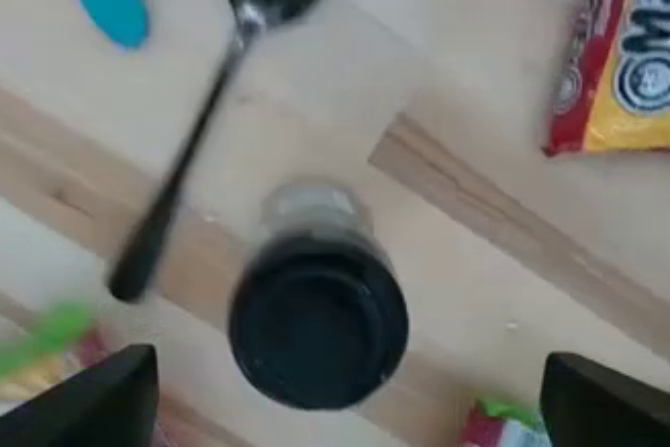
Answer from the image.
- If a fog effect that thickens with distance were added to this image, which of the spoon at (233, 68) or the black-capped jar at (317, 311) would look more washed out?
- the spoon
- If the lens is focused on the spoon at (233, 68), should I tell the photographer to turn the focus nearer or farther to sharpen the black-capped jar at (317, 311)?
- nearer
